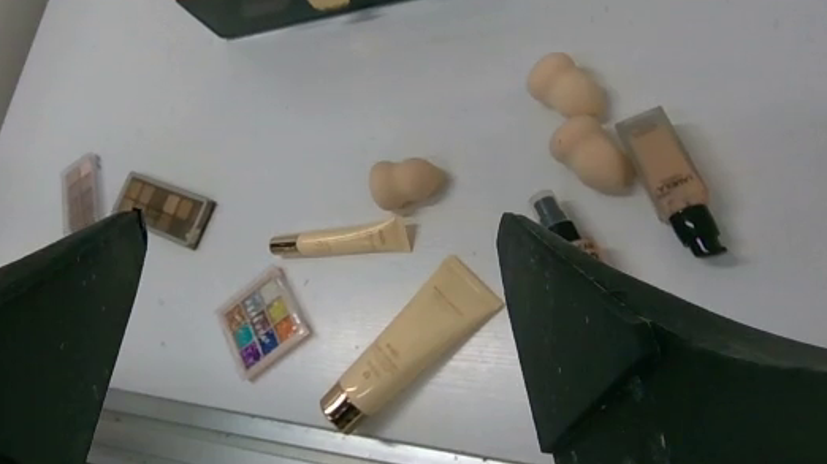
Would it be false to say the square multicolour palette at <262, 323> is to the left of the beige tube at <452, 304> from the camera's view?
no

Would pushing the pink-brown eyeshadow palette at <175, 212> to the left, as seen from the camera, move it toward the beige tube?
no

Suppose the right side of the image were blacked out. Would the pink-brown eyeshadow palette at <175, 212> be hidden?
no

